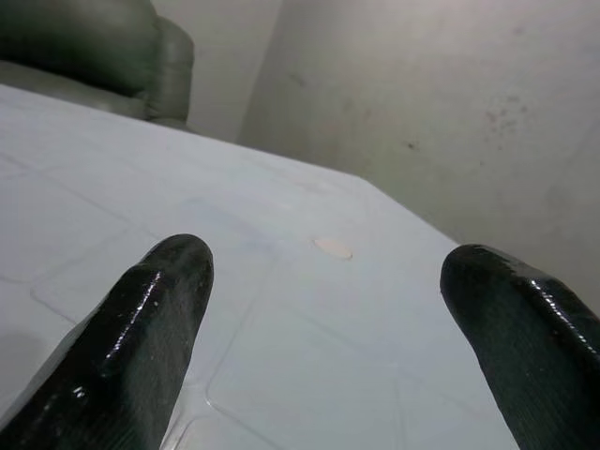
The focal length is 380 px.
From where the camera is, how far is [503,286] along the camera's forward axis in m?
0.08

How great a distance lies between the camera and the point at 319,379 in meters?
0.24

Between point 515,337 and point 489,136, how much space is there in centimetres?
100.6

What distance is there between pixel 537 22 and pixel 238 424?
42.27 inches

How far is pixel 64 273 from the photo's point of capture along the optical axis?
243 mm

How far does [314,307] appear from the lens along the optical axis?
323 millimetres

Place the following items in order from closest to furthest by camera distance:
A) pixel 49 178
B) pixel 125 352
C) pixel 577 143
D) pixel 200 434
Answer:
pixel 125 352 → pixel 200 434 → pixel 49 178 → pixel 577 143

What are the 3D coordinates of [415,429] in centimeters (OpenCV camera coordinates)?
(6.9, 12.8, 23.3)

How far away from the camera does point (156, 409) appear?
0.07m

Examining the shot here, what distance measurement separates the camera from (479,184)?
3.137 ft

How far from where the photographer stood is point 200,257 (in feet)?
0.31

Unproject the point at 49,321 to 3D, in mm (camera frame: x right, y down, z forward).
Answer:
(-138, 54, 205)

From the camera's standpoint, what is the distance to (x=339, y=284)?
379 mm

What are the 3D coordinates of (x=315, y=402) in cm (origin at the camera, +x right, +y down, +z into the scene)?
(0.7, 10.6, 22.4)

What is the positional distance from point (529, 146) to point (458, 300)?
0.95 m

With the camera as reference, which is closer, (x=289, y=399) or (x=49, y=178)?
(x=289, y=399)

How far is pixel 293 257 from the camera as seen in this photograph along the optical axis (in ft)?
1.31

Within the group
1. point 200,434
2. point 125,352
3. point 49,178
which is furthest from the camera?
point 49,178

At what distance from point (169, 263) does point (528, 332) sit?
7.2 cm

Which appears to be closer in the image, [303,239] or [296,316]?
[296,316]

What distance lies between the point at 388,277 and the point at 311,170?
43.4cm

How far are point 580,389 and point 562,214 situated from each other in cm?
93.2

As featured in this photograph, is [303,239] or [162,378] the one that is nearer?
[162,378]
